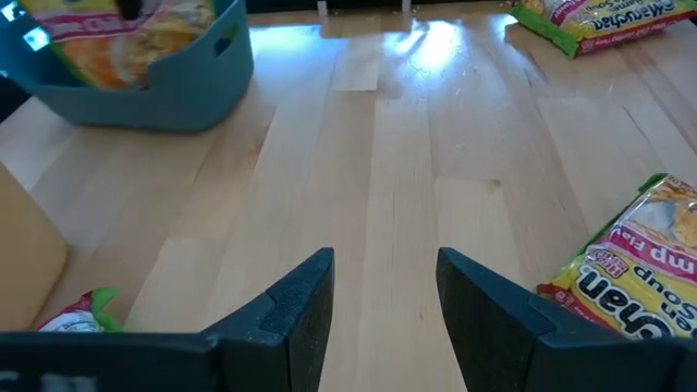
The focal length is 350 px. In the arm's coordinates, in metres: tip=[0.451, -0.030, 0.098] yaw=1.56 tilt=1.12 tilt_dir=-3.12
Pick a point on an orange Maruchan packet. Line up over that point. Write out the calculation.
Orange Maruchan packet: pixel (625, 284)
Going straight down, the gripper lands at: (385, 368)
Gap right in the image ≈ 0.112 m
Gap up in the image ≈ 0.020 m
Image right, in the arm's axes = (cos(yaw), sin(yaw)) = (cos(1.56), sin(1.56)) = (0.011, 1.000)
Image up, in the arm's axes = (-sin(yaw), cos(yaw)) = (-1.000, 0.011)
Move = gap right × image right + gap up × image up = 0.112 × (0.011, 1.000) + 0.020 × (-1.000, 0.011) = (-0.019, 0.112) m
New position = tip + move = (0.451, -0.030) + (-0.019, 0.112) = (0.432, 0.082) m
Distance to move = √((-0.019)² + 0.112²) = 0.114 m
Lined up before the move (within 0.02 m)? 0.114 ≥ 0.02, so no
